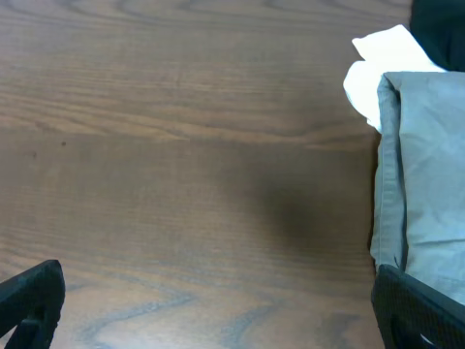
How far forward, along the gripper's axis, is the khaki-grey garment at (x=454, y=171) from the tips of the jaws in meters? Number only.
0.198

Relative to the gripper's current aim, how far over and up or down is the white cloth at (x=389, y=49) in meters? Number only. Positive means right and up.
(+0.229, +0.047)

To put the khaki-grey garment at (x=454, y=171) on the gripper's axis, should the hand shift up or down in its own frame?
down

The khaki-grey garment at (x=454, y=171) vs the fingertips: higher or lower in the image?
higher

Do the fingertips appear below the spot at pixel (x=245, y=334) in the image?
no

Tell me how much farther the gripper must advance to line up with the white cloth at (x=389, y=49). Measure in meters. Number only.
0.380

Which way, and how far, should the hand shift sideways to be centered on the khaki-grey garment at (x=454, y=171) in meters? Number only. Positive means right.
+0.222

